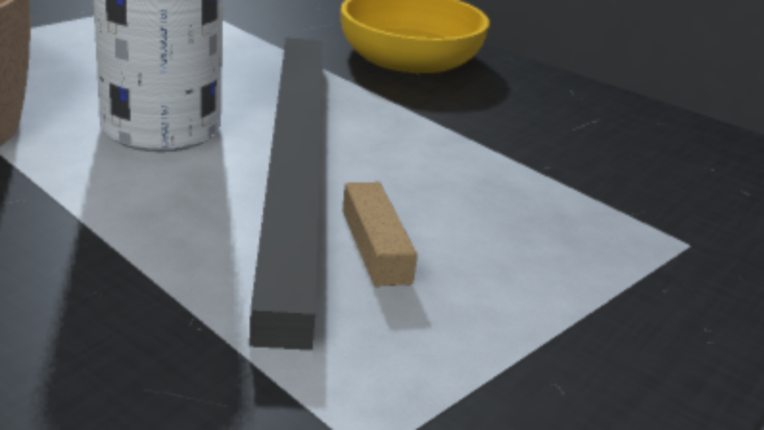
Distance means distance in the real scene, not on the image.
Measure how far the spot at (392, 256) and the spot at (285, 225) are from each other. 0.049 m.
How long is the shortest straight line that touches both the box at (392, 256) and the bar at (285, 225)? 0.012 m.
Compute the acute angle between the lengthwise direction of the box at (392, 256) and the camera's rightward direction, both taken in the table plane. 75 degrees.
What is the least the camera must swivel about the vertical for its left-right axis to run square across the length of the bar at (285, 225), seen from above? 6 degrees.
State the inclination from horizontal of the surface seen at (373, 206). 0 degrees.
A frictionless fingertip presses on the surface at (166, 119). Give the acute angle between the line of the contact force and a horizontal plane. 0 degrees.
